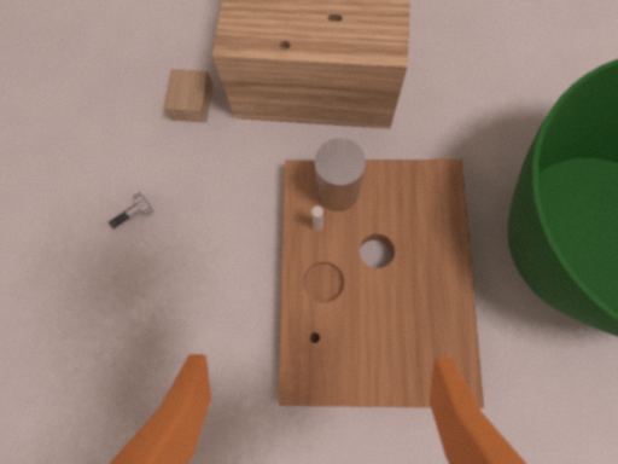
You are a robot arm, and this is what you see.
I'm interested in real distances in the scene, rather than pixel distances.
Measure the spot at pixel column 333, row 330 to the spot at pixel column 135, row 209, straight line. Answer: 134 mm
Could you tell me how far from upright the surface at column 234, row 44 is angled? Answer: 90°
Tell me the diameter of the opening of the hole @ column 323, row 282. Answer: 22 mm
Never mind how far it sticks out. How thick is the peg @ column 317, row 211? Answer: 6 mm
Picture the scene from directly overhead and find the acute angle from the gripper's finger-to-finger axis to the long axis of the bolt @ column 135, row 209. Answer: 36°
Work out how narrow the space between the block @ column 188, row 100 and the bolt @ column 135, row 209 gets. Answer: 52 mm
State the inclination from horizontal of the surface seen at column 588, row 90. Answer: 81°
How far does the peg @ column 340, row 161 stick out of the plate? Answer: 41 mm
